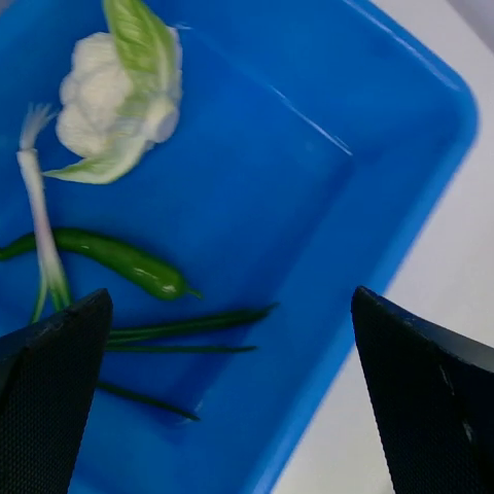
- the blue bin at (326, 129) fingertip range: 31.4 centimetres
